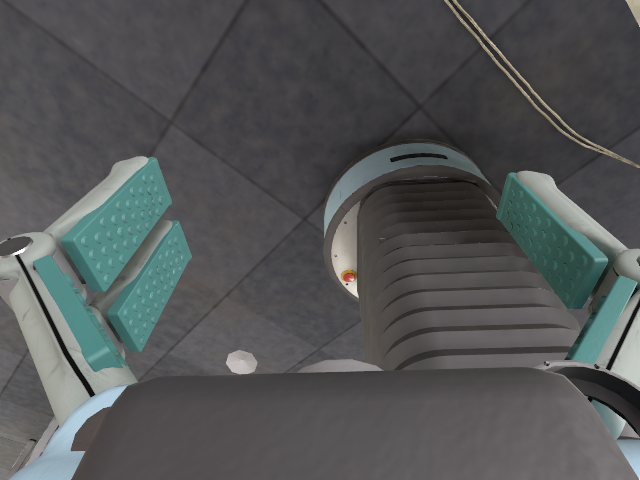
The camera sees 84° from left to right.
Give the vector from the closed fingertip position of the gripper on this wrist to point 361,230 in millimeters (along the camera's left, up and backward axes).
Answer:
(-93, 9, -710)

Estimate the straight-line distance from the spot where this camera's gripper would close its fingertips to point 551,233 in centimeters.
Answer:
6.9

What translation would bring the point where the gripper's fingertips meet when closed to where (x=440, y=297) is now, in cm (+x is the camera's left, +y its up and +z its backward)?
(-17.9, -10.2, -40.9)

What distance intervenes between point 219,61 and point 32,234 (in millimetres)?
964

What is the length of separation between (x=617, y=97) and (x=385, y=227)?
2.576 ft

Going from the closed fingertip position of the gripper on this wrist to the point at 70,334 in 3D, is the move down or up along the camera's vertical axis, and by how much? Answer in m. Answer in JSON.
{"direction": "down", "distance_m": 0.030}

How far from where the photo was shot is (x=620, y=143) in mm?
1026

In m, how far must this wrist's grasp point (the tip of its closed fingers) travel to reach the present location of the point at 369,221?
0.66

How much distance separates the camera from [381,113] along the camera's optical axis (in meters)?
0.98

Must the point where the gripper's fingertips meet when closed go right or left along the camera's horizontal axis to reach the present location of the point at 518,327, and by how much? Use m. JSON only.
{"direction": "right", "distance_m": 0.267}

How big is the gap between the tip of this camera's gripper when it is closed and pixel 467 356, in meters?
0.40

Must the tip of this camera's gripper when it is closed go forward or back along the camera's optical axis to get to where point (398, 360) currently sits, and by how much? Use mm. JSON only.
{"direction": "forward", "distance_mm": 368}

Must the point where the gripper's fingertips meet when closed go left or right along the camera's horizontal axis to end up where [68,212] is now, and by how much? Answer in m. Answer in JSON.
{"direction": "left", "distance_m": 0.072}

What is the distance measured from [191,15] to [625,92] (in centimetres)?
113.6

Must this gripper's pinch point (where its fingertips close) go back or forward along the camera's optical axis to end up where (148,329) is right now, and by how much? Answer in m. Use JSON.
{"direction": "back", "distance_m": 0.018}

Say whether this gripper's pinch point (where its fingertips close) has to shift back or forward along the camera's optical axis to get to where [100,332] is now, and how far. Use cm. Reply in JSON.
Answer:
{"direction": "back", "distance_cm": 7.0}

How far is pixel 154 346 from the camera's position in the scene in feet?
5.34

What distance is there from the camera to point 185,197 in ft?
3.78

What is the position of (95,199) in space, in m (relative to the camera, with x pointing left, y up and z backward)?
(0.062, 0.011, -0.097)

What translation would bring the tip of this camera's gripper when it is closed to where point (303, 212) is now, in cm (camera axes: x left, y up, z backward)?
(6.1, 7.8, -105.0)
